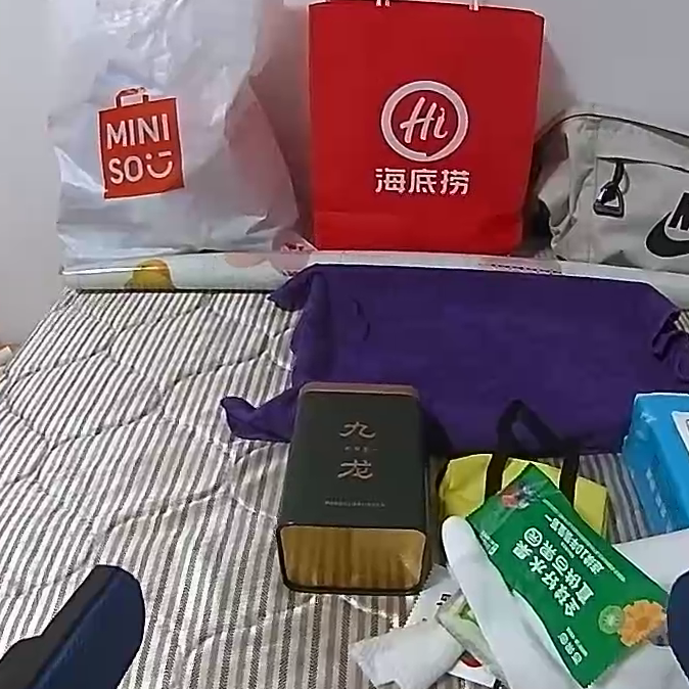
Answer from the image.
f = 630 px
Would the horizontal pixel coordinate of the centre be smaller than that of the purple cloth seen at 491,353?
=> Yes
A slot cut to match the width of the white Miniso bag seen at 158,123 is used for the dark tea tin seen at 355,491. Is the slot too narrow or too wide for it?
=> Too wide
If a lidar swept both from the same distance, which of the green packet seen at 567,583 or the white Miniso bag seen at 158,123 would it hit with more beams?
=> The white Miniso bag
